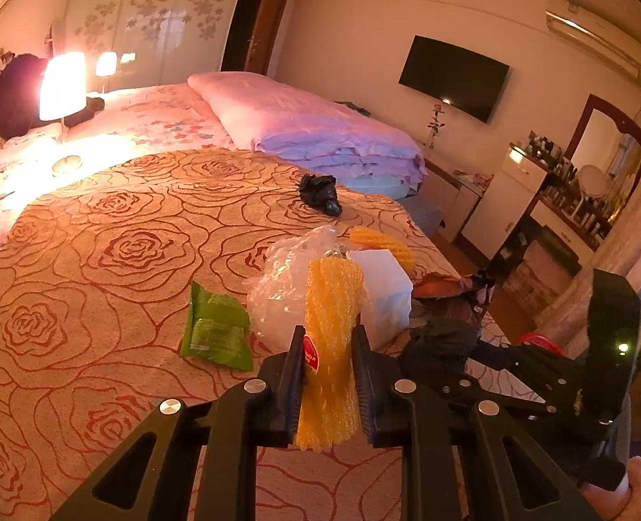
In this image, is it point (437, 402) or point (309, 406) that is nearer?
point (437, 402)

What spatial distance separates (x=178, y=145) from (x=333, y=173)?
529 mm

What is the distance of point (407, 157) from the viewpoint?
107.8 centimetres

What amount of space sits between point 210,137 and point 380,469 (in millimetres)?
1008

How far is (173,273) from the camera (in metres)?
0.220

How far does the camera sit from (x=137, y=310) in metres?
0.181

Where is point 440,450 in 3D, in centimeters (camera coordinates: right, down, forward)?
(2.7, 4.3, 4.7)

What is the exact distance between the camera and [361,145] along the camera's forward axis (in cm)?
90.1

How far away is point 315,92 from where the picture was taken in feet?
10.000

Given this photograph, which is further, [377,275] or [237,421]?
[377,275]

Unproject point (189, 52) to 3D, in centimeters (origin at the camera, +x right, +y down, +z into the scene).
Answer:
(-162.9, -258.8, 238.5)

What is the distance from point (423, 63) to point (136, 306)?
2.525 meters

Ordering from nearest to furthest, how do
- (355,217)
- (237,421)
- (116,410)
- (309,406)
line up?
(237,421), (309,406), (116,410), (355,217)

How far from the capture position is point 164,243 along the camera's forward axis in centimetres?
24.3

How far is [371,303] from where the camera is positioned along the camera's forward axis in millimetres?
202

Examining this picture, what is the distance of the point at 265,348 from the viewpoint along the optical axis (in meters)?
0.196

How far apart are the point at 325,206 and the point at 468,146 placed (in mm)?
1990

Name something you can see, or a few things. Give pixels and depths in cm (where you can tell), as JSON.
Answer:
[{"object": "green snack packet", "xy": [215, 328], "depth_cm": 17.5}, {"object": "rose-patterned bedspread", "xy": [86, 257]}, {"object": "yellow foam net sleeve", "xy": [331, 328]}]
